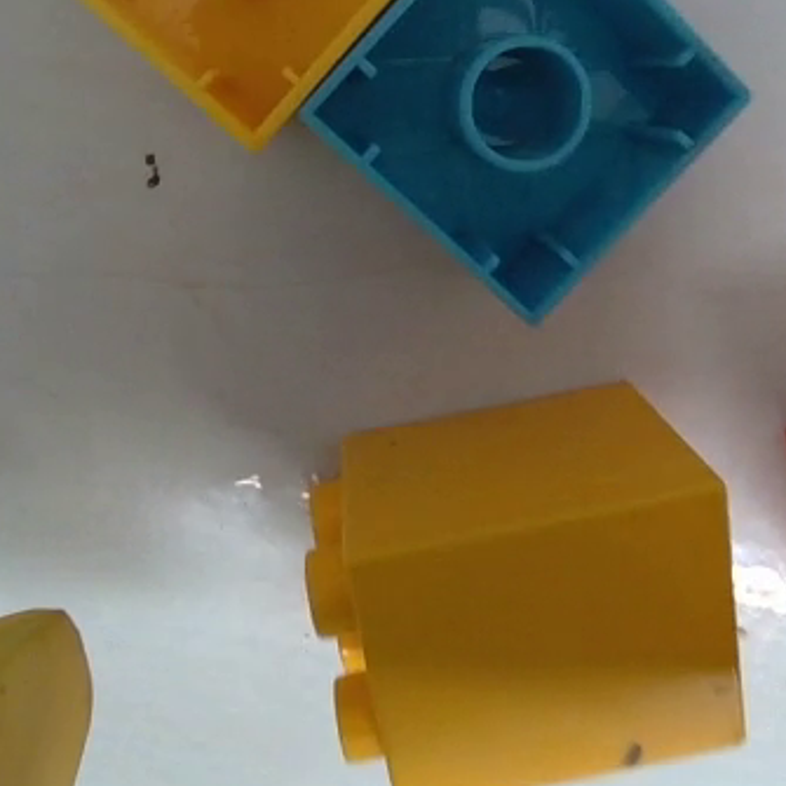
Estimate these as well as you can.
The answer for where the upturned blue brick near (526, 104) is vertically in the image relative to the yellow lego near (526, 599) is up.
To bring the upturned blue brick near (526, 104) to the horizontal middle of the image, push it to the left.
